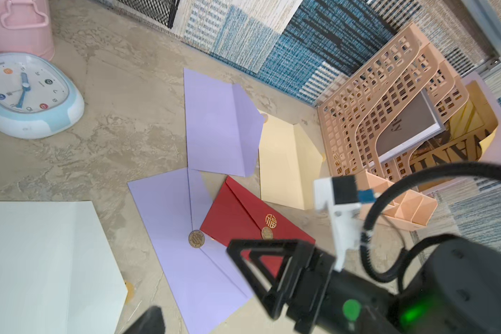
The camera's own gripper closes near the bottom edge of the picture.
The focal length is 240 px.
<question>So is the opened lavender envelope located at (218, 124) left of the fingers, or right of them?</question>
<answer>left</answer>
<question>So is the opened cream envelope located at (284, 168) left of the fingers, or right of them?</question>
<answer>right</answer>
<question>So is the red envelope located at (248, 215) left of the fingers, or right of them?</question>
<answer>left</answer>
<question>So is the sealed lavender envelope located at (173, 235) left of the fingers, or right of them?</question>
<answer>left</answer>
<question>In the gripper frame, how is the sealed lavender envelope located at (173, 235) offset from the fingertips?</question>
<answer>0.126 m to the left / 0.124 m down / 0.205 m forward</answer>
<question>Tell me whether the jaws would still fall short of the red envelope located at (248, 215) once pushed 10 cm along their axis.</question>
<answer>yes</answer>
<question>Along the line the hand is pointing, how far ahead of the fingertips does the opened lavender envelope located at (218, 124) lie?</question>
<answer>~0.400 m</answer>
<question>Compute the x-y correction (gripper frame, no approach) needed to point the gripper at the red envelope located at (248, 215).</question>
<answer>0.027 m to the left / 0.147 m down</answer>
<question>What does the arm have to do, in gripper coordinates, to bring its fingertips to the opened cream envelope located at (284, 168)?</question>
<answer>0.046 m to the right / 0.119 m down / 0.416 m forward</answer>
